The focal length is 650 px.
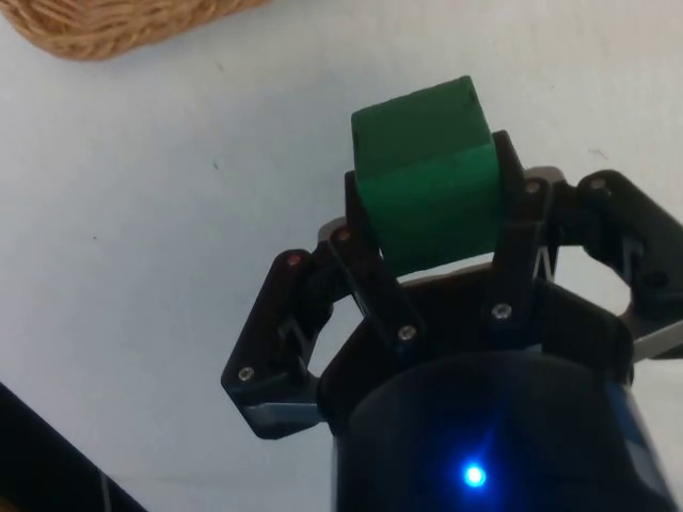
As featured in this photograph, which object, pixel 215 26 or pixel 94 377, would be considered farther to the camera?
pixel 94 377

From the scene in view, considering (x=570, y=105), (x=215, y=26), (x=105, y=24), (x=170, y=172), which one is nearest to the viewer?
(x=105, y=24)

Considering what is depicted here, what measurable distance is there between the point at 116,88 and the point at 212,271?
156 millimetres

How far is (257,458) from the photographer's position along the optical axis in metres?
0.670

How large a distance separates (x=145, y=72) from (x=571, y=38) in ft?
0.833

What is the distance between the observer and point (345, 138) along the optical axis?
0.426 m

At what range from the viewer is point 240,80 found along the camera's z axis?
399mm

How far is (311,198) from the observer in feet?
1.501

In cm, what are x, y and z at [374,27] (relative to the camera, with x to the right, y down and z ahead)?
(1.8, -13.9, 37.8)

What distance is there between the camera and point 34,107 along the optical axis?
410 mm

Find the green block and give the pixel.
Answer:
(427, 192)

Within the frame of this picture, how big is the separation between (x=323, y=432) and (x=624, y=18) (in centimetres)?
44.4

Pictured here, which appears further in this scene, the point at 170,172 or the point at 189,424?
the point at 189,424

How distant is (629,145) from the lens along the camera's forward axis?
431mm

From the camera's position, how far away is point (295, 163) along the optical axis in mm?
438

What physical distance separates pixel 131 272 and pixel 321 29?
24.0 cm

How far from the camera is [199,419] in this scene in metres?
0.626

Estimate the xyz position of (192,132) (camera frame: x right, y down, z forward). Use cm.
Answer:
(-9.8, -8.8, 42.3)
